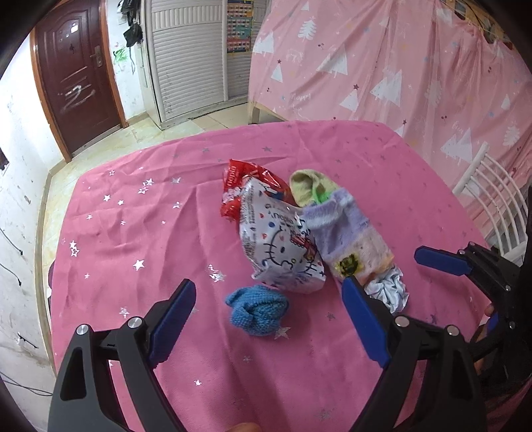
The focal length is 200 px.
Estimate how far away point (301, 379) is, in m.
0.106
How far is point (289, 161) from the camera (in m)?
0.235
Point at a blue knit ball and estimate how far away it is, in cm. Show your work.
Location: (256, 311)
Edges: (226, 297), (281, 320)
Apparent size = sqrt((281 - 226)^2 + (320 - 297)^2) = 60 px
Real size ≈ 3.6 cm
Distance = focal length * real size / apparent size = 200 * 3.6 / 60 = 12.0 cm
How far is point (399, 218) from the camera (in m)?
0.196
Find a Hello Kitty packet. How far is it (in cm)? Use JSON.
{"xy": [282, 246], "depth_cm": 12.7}
